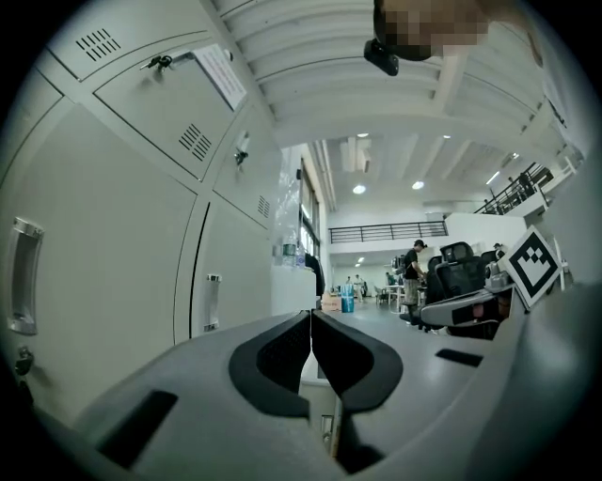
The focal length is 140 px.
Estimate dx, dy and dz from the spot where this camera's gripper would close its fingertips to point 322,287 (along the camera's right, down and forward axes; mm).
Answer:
(268, 664, 2054)

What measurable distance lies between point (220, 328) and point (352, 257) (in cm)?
574.3

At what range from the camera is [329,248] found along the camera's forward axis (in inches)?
228.42

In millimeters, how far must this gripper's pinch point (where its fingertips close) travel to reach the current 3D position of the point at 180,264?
231

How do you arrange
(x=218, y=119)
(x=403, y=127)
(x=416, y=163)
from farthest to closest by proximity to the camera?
(x=416, y=163)
(x=403, y=127)
(x=218, y=119)

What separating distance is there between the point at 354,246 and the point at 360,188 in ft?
7.696

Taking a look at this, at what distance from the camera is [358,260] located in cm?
549.3

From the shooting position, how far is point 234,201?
33.7 cm

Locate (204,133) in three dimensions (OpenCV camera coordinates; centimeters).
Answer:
(-21.8, -23.6, 22.9)

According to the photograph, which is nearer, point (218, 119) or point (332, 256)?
point (218, 119)

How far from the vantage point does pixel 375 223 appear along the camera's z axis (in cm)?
555.1

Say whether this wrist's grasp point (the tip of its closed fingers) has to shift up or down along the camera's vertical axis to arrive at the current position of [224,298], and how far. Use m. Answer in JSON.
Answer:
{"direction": "down", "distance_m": 0.071}

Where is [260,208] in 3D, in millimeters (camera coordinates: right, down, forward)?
(-147, -111, 454)

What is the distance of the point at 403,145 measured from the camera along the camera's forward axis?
10.653 feet

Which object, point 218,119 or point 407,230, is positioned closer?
point 218,119

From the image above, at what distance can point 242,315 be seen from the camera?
320mm

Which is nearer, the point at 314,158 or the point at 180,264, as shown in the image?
the point at 180,264

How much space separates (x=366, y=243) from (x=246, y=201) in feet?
18.959

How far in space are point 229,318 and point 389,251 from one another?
6107mm

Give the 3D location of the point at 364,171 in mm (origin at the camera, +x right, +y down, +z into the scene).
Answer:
(2046, -2402, 4370)

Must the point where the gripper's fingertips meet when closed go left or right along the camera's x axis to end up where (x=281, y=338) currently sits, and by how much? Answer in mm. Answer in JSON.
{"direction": "left", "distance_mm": 21}

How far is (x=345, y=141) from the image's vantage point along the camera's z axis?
367.5cm

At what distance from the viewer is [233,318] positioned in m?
0.289

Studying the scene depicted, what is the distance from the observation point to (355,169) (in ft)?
15.006

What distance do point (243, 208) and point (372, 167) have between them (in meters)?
5.329

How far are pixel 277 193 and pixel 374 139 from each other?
177.18 inches

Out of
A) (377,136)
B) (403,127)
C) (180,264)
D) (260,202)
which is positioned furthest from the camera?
(377,136)
